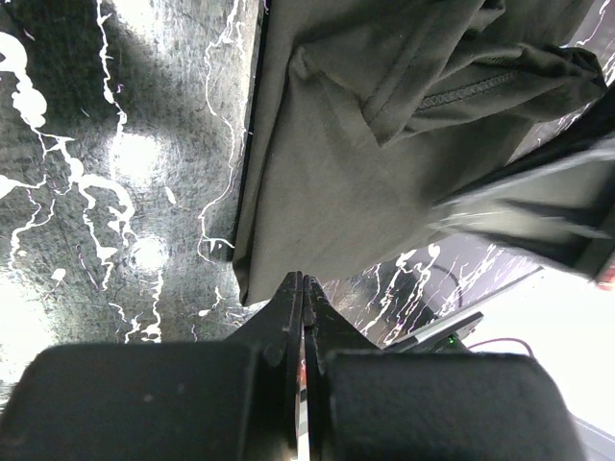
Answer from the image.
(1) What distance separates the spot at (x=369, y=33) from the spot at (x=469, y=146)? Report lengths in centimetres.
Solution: They're about 12.5 cm apart.
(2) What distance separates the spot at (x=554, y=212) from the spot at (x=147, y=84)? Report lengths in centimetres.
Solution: They're about 19.9 cm apart.
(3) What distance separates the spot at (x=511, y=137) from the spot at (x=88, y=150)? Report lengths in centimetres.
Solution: They're about 24.8 cm apart.
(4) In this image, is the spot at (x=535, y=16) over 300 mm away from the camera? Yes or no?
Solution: no
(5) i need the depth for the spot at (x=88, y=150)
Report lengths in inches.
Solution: Approximately 5.4 in.
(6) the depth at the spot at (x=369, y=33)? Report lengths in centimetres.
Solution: 14.5 cm from the camera.
